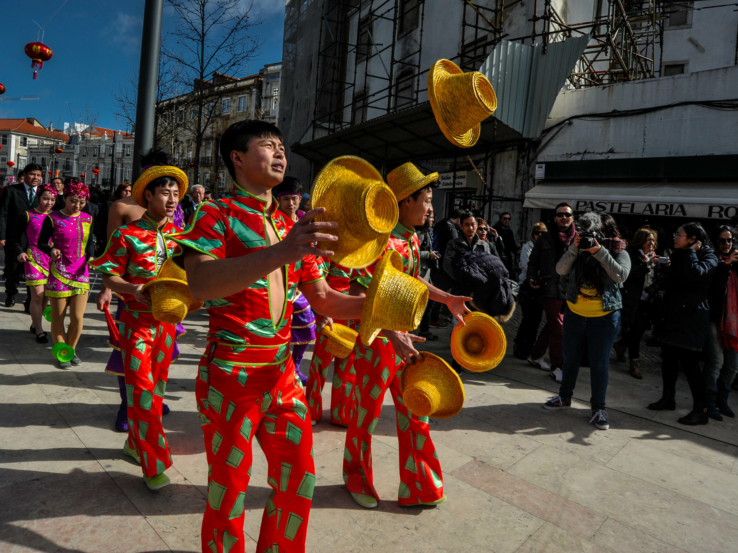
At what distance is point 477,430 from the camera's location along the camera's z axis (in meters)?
4.33

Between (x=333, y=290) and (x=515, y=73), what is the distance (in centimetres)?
1078

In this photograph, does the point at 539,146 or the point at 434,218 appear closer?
the point at 539,146

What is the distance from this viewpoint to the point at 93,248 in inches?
259

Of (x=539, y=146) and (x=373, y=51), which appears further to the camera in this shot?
(x=373, y=51)

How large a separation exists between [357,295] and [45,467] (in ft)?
7.22

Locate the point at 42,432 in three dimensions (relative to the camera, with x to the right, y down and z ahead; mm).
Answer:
(-2321, 1107, 3768)

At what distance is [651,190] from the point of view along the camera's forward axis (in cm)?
1011

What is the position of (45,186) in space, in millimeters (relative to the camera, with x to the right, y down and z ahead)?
(-4060, -1129, 6665)

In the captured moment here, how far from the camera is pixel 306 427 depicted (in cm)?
208

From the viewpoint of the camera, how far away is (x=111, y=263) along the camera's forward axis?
335cm

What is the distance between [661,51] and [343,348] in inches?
509

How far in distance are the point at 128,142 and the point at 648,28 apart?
3092 inches

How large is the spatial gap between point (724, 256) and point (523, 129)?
25.1 ft

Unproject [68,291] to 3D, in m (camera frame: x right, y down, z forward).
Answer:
(-3.07, 0.15, 5.42)

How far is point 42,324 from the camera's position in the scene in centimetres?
699

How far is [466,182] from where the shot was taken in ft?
45.9

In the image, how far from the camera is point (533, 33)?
11.8 metres

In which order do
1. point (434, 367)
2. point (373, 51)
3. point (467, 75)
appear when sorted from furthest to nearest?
point (373, 51) → point (467, 75) → point (434, 367)

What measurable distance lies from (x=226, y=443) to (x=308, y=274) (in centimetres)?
73

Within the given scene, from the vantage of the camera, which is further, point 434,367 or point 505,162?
point 505,162

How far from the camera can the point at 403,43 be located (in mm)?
17398

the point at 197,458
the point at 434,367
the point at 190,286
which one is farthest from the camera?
the point at 197,458
